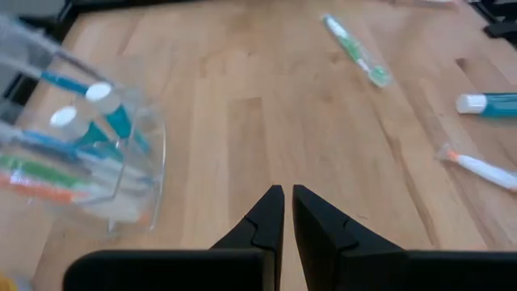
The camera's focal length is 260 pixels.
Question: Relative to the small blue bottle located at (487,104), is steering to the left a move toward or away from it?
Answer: away from

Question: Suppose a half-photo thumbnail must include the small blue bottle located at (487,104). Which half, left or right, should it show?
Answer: right

